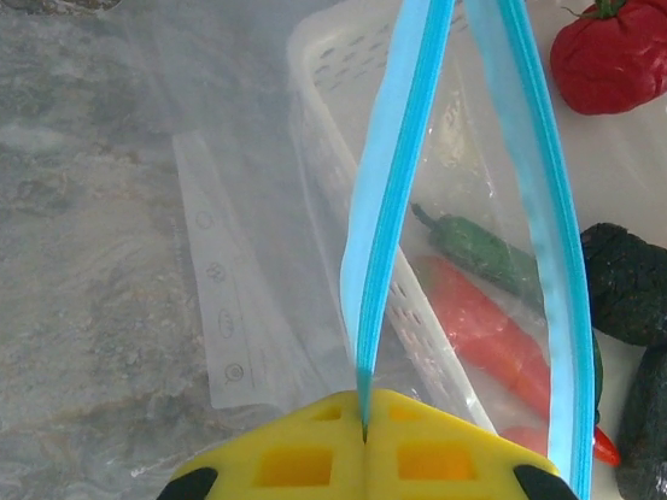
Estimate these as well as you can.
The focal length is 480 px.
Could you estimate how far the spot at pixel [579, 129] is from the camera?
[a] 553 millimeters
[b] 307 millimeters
[b]
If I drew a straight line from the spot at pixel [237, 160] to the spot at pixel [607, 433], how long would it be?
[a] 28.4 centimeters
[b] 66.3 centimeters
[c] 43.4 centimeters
[a]
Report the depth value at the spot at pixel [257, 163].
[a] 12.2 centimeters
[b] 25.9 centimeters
[b]
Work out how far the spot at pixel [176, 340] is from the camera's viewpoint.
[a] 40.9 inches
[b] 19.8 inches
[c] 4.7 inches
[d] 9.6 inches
[d]
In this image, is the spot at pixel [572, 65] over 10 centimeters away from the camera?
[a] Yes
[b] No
[a]
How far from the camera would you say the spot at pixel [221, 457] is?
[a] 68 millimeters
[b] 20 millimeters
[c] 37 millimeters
[a]
